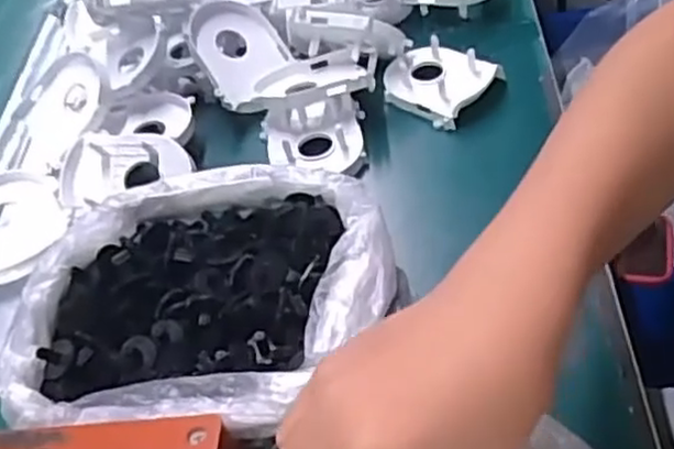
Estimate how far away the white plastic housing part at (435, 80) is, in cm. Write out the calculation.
Opposite edges: (394, 59), (477, 102)
True size ≈ 6.8 cm
Apparent size = √((477 − 394)² + (102 − 59)²) = 93 px
Focal length ≈ 770 px
Depth = focal length × true size ÷ apparent size = 770 × 6.8 ÷ 93 = 56.3 cm
